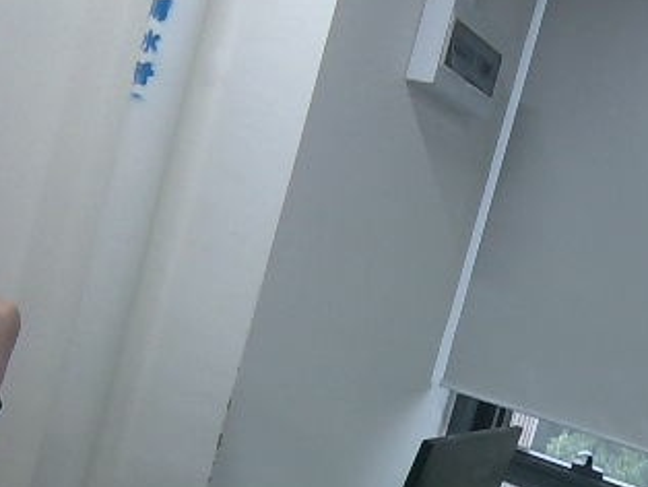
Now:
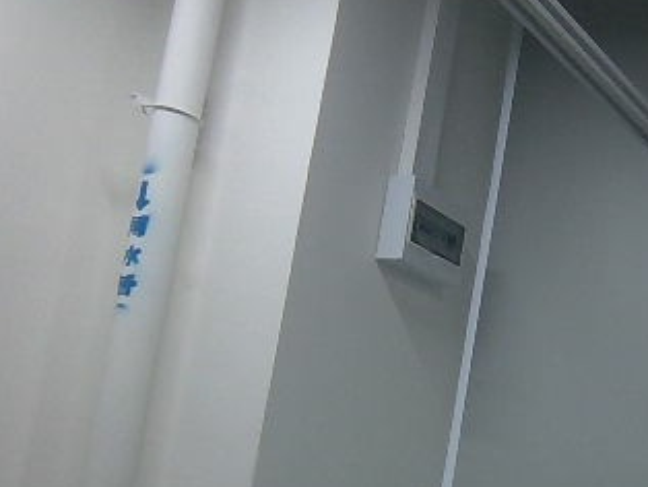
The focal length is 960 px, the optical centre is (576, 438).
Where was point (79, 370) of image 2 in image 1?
[88, 158]
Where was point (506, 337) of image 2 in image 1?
[531, 183]
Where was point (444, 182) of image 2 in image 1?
[486, 2]
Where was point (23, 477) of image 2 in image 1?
[25, 262]
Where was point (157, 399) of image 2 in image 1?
[167, 200]
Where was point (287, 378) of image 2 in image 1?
[302, 199]
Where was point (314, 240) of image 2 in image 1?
[344, 54]
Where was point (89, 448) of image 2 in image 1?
[94, 242]
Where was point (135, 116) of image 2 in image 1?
out of view
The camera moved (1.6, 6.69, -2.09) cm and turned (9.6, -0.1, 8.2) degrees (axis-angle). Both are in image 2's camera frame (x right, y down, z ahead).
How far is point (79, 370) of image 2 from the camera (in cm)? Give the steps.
In image 1: (88, 158)
Lens distortion: small
Corrected for the turn = (88, 158) rotated by (-9.6, 0.1, -8.2) degrees = (81, 395)
Shift in y = 395 - 370 = 25 px
Pixels from centre = 395 - 438 = -43 px
Depth = (focal length * move down - pixels from centre * move ahead) / shift = (960 * 6.69 - (-43) * (-2.09)) / 25 = (6422.4 - 89.87) / 25 = 6332.53 / 25 = 253.3 cm
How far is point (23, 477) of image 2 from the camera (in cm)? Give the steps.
In image 1: (25, 262)
Lens distortion: small
Corrected for the turn = (25, 262) rotated by (-9.6, 0.1, -8.2) degrees = (25, 503)
Shift in y = 503 - 477 = 26 px
Pixels from centre = 503 - 438 = 65 px
Depth = (focal length * move down - pixels from centre * move ahead) / shift = (960 * 6.69 - 65 * (-2.09)) / 26 = (6422.4 - (-135.85)) / 26 = 6558.25 / 26 = 252.2 cm
